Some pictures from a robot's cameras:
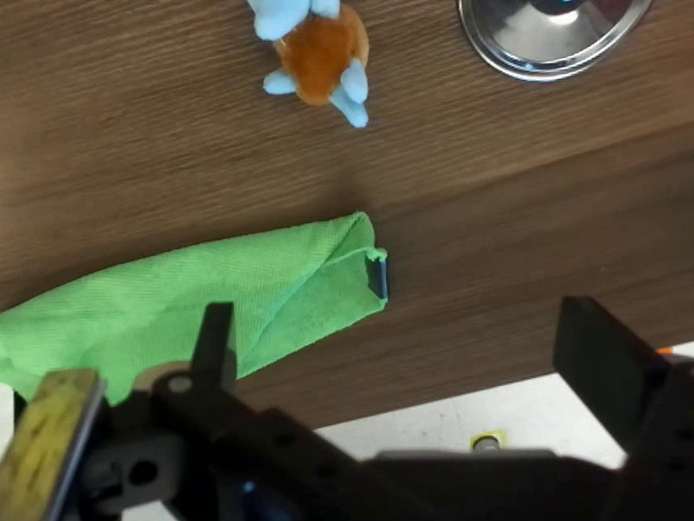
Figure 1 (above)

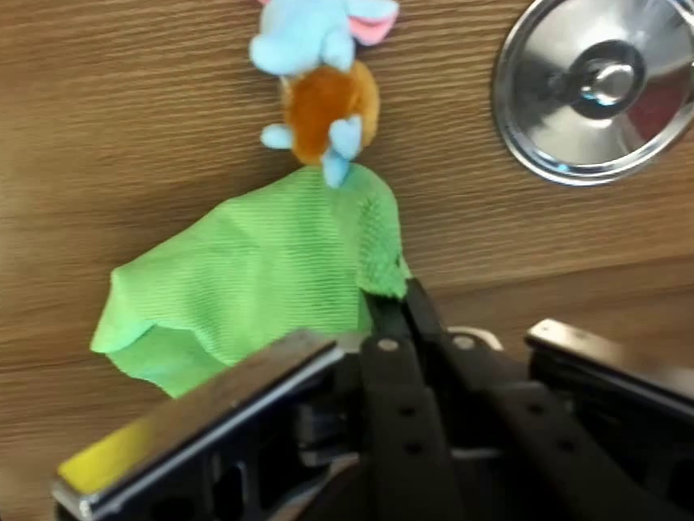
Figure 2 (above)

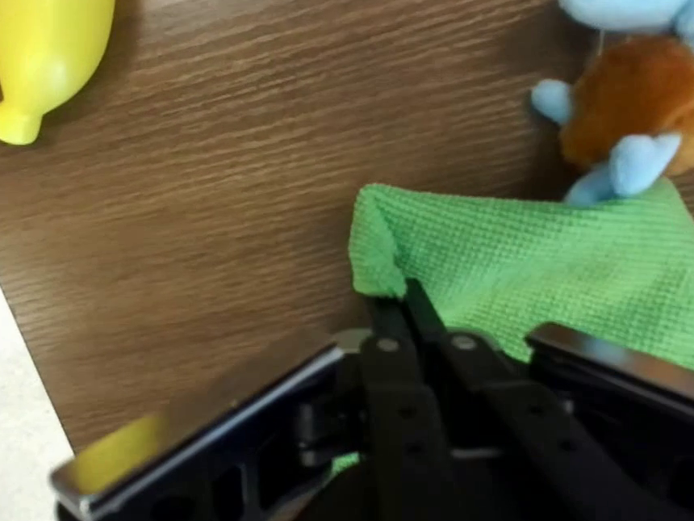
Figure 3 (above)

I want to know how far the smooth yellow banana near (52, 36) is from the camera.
16.3 cm.

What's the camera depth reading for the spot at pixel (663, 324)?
17.6 cm.

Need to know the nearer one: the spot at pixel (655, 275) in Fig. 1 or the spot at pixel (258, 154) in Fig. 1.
The spot at pixel (258, 154) in Fig. 1.

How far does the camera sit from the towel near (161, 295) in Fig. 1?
34.9 cm.

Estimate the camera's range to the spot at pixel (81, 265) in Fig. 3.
20.5 cm.

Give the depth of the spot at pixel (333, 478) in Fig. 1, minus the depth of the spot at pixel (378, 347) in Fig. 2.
-4.6 cm.

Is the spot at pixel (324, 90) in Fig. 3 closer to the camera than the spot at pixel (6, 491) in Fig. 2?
Yes.

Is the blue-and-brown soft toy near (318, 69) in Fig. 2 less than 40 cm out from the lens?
Yes.

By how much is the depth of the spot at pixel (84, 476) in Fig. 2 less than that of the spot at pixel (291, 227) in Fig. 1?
25.5 cm.

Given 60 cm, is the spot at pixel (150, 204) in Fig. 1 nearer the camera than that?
Yes.

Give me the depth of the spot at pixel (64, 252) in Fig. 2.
30.1 cm.

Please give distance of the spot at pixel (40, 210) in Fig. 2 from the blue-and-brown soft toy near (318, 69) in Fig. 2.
16.3 cm.

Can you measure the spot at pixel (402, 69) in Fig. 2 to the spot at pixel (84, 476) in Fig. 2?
22.8 cm.

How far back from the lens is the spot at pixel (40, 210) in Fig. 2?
29.1 cm.

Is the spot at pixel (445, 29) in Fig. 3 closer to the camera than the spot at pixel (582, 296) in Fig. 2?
Yes.

